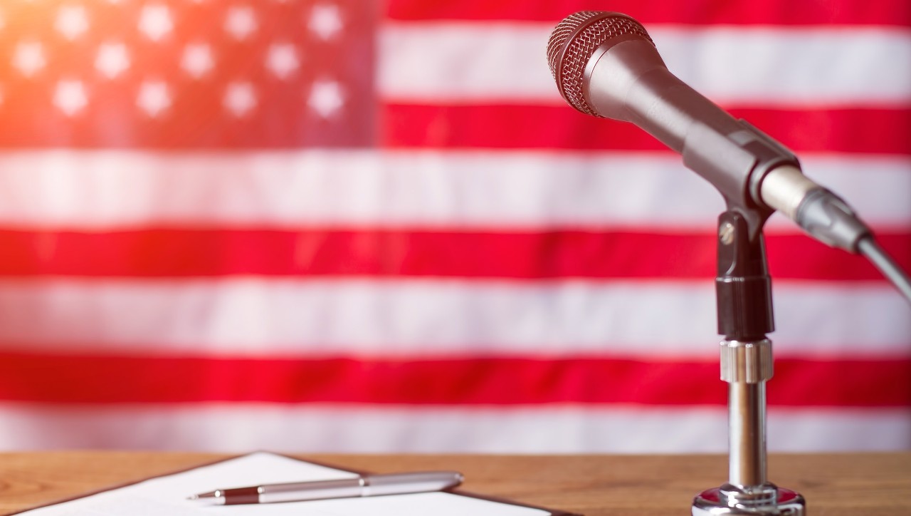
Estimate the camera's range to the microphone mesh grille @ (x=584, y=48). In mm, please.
727 millimeters or so.
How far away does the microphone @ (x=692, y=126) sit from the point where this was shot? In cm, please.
Depth: 65.1 centimeters.
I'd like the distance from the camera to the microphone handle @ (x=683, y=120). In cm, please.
About 65.6 centimeters.
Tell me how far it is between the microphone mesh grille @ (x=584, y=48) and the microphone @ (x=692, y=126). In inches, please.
approx 3.9 inches
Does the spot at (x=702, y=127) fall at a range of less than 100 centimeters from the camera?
yes
